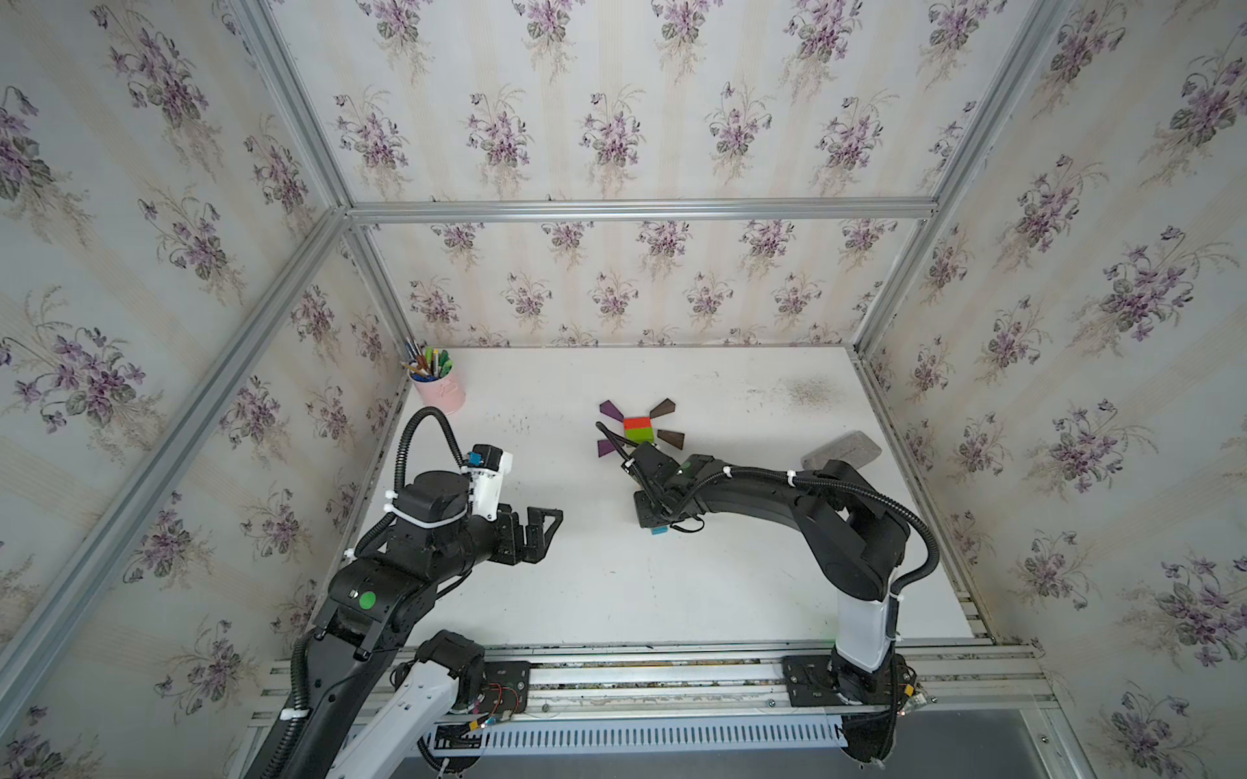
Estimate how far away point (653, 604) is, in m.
0.829
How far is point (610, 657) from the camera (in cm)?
77.4
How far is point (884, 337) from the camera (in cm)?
120.6
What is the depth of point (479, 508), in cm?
59.0
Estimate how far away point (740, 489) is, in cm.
59.7
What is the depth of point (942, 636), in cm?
80.4
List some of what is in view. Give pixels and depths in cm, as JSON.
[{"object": "purple triangle block", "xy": [608, 408], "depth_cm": 107.7}, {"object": "coloured pens bunch", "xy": [425, 364], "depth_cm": 104.3}, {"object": "aluminium mounting rail", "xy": [725, 682], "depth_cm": 76.2}]
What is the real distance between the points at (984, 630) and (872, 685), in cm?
34.4
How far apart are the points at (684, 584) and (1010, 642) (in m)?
0.571
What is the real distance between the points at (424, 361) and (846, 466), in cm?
86.9
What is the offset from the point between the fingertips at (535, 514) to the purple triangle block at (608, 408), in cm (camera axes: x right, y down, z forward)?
9.1, -14.2, 39.2
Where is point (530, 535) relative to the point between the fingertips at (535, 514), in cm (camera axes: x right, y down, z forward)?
1.3, 0.1, -9.8
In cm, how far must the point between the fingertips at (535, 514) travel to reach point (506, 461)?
11.2
